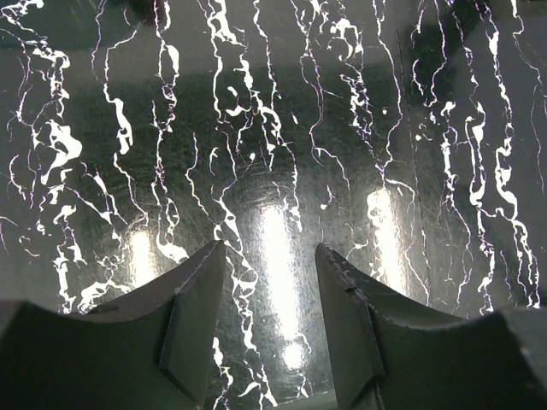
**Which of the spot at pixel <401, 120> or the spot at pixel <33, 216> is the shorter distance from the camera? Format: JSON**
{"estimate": "spot at pixel <33, 216>"}

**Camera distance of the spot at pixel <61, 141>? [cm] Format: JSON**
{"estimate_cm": 30.2}

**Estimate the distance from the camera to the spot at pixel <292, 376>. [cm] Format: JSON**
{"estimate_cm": 34.4}

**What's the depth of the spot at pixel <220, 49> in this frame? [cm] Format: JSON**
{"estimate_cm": 33.0}

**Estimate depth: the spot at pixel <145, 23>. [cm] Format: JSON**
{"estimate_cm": 31.6}

